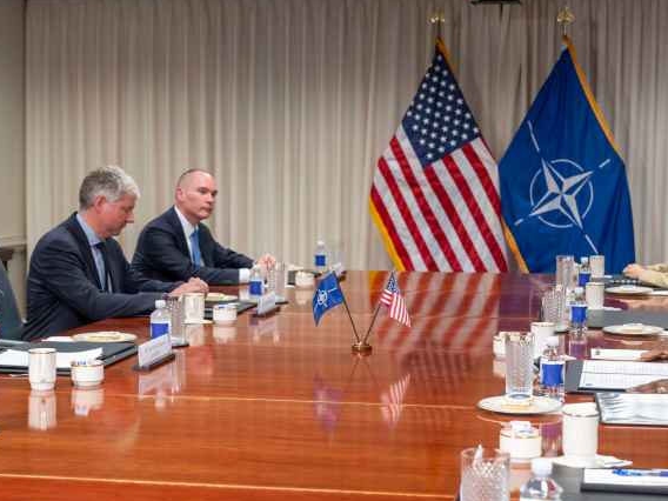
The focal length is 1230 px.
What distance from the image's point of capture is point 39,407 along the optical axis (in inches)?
123

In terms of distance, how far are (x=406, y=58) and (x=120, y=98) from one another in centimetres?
224

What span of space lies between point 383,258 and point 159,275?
2.98 metres

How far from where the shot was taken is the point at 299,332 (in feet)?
15.2

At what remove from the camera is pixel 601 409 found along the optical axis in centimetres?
305

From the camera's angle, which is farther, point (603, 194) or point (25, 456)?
point (603, 194)

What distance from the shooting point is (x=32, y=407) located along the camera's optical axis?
3119mm

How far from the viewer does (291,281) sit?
6675mm

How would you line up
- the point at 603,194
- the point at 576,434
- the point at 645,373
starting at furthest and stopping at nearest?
the point at 603,194
the point at 645,373
the point at 576,434

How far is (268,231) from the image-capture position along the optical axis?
9.42 m

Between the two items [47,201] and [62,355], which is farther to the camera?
[47,201]

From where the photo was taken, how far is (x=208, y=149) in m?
9.45

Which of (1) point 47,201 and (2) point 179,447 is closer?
(2) point 179,447

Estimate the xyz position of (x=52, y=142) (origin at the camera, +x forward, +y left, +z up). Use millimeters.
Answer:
(9680, 2196, 839)

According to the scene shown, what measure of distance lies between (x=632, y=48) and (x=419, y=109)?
1.58 metres

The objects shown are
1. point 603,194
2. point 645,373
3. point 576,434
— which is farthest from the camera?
point 603,194

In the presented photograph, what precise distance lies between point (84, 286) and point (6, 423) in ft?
7.23

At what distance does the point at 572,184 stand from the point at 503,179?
49 cm

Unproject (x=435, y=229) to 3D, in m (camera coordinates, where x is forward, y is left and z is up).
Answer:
(8.94, -0.74, 0.15)

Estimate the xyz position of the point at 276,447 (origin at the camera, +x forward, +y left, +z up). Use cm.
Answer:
(273, 13, -44)

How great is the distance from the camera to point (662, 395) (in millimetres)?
3221

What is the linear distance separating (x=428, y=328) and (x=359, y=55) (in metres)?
4.75

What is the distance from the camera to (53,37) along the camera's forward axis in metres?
9.58
